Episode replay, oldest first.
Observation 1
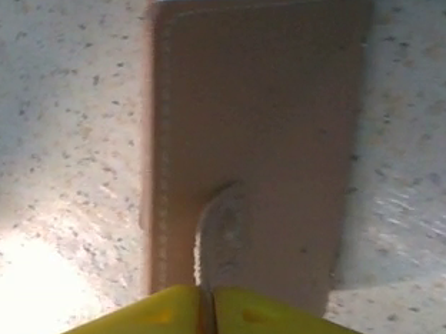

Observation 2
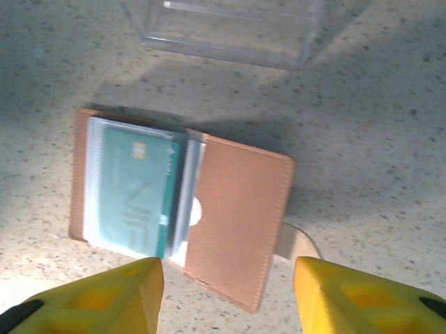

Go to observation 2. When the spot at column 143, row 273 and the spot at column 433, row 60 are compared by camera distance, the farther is the spot at column 433, row 60.
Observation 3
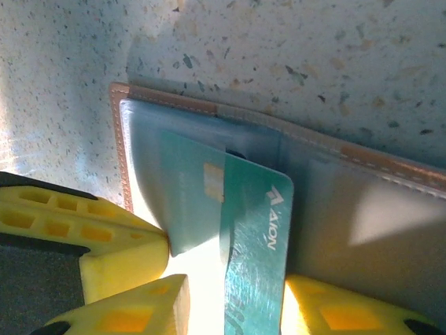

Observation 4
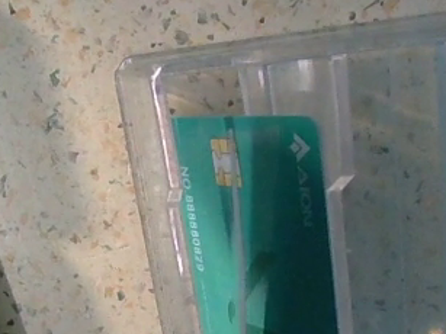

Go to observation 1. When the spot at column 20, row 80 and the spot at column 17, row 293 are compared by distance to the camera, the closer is the spot at column 20, row 80.
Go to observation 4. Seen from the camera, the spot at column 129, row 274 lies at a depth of 6.4in.
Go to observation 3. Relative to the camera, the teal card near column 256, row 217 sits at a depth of 3.3in.
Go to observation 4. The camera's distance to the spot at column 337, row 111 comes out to 5.9in.
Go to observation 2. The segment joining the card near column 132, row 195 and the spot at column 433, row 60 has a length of 8.0in.
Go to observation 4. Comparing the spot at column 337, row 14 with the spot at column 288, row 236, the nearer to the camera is the spot at column 288, row 236.
